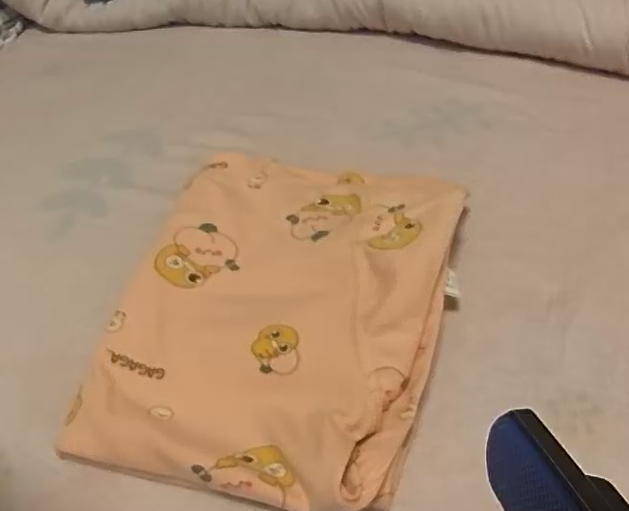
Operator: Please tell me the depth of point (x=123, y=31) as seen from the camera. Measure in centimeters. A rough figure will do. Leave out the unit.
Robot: 64
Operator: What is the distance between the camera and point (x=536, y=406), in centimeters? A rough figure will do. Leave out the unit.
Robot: 27
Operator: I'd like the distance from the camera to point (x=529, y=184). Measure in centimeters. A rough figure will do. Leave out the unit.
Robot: 39
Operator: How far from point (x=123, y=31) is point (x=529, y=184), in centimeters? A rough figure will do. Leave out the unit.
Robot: 50
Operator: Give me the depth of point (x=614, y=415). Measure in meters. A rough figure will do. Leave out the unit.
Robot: 0.26
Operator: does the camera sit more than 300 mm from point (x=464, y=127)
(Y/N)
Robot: Y
